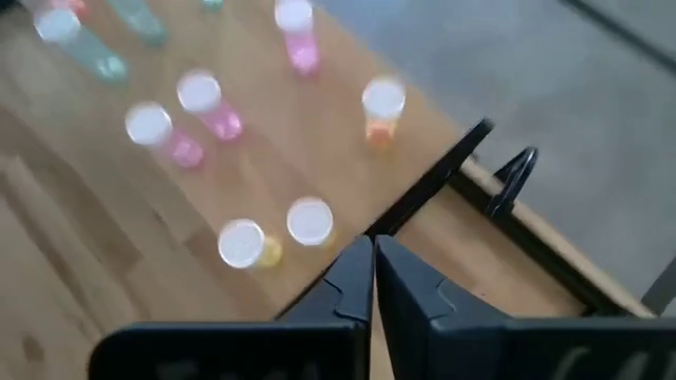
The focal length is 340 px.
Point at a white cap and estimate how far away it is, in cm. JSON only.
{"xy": [308, 216], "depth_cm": 19.8}
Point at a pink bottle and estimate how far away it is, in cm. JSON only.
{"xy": [198, 89], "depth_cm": 22.3}
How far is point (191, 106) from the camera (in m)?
0.220
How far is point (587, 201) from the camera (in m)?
1.246
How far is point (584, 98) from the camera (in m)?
1.352
